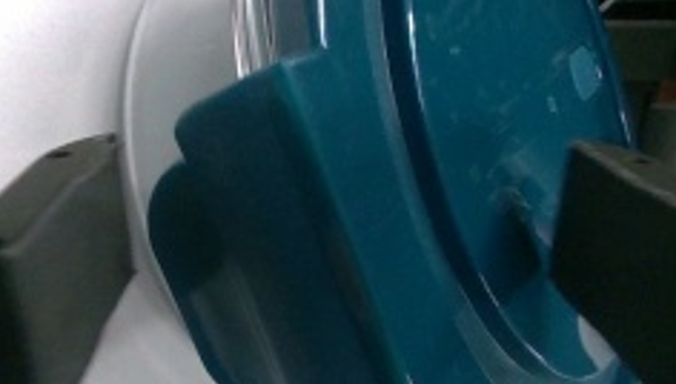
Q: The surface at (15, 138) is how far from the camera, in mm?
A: 109 mm or so.
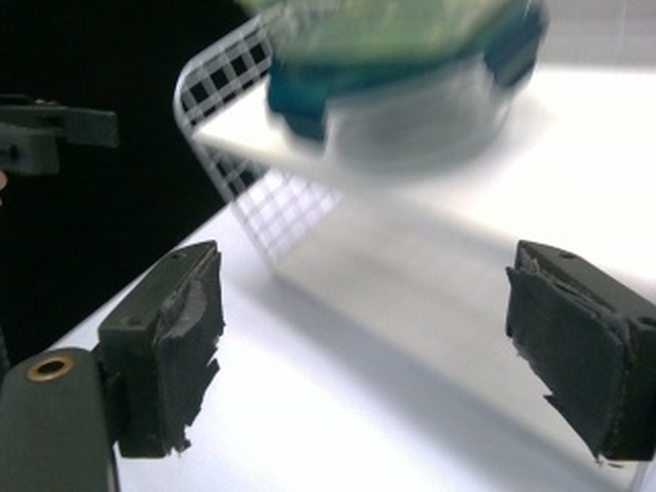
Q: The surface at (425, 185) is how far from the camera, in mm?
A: 243 mm or so.
